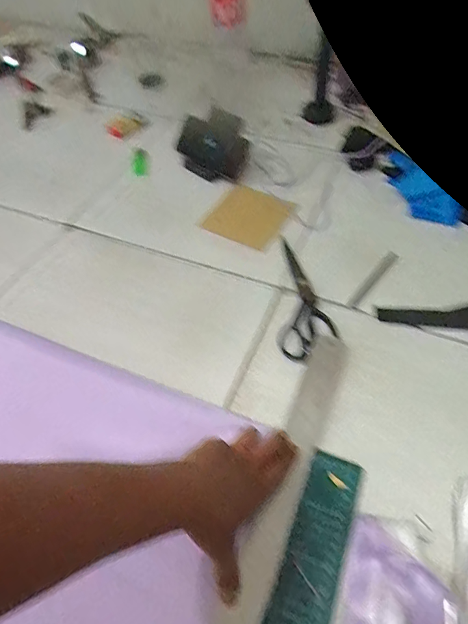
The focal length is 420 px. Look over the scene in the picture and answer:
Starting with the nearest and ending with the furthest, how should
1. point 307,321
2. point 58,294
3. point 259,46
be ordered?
point 307,321, point 58,294, point 259,46

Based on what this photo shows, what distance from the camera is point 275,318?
603 millimetres

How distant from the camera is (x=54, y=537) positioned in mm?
254

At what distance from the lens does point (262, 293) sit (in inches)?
25.26

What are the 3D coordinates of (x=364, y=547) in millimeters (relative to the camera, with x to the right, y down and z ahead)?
(128, 229, 415)

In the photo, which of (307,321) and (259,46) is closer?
(307,321)

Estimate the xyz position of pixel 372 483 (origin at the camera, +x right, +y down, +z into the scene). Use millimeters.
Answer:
(152, 189, 468)

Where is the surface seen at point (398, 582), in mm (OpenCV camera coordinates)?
(149, 245, 387)

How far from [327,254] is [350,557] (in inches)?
16.91

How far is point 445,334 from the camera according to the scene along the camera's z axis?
58.7cm

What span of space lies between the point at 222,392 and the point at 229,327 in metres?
0.108

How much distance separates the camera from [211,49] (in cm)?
101.7

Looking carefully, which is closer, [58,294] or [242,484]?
[242,484]

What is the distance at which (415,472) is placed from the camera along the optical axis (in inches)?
18.60

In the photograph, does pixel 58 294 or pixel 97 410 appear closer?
pixel 97 410

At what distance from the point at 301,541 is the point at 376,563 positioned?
0.236 ft

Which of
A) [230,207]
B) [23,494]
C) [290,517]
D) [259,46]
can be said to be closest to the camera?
[23,494]

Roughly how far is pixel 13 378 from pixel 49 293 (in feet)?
0.515

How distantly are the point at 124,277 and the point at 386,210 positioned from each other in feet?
1.555

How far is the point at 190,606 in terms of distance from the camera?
39.3 cm

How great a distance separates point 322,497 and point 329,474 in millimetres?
27

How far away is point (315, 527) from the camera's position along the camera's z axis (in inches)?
17.32

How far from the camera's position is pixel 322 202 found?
2.521 ft
